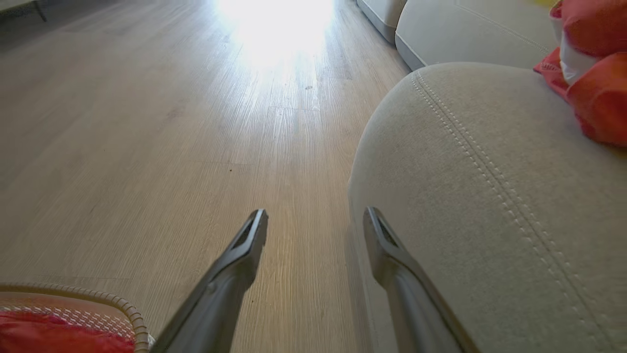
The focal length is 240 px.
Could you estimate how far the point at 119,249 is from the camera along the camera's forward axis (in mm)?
438

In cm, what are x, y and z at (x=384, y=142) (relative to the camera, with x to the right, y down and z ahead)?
(8.5, -3.9, 28.6)

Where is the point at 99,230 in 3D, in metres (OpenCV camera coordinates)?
(-0.415, 0.107, 0.460)

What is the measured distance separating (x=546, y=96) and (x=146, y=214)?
24.95 inches

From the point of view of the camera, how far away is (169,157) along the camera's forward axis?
62.0cm

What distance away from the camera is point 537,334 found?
11.4cm

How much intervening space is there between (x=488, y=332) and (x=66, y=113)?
1056 millimetres

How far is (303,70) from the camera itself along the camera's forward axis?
1.08m

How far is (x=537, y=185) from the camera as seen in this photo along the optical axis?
14.4 cm

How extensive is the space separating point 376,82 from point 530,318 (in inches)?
42.24

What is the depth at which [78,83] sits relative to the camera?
827 mm

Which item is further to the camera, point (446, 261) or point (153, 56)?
point (153, 56)

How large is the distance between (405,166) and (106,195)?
61.2 cm

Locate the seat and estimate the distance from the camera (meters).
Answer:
(490, 171), 0.165 meters

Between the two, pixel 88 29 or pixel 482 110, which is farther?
pixel 88 29

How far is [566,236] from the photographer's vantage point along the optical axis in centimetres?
12.2

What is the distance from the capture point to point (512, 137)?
17.4 cm

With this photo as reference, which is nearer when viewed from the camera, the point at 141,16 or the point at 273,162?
the point at 273,162
